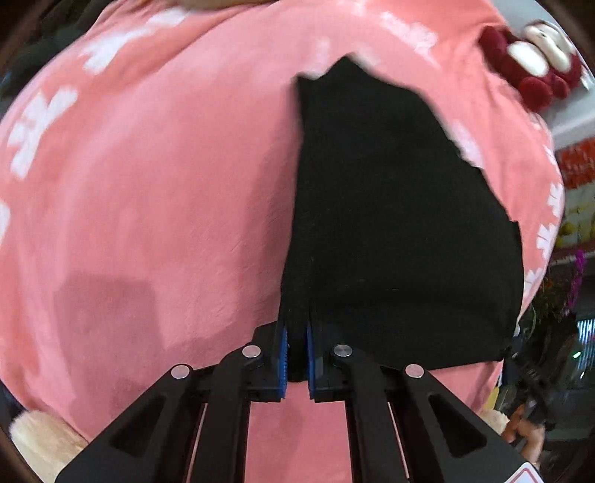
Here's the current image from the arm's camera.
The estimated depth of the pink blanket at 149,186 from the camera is 13.4 centimetres.
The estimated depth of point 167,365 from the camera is 11.7 centimetres.
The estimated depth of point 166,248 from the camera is 13.0 centimetres.
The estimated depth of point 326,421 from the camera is 14.5 centimetres.
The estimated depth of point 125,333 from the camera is 11.3 centimetres.
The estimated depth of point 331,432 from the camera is 14.6 centimetres.
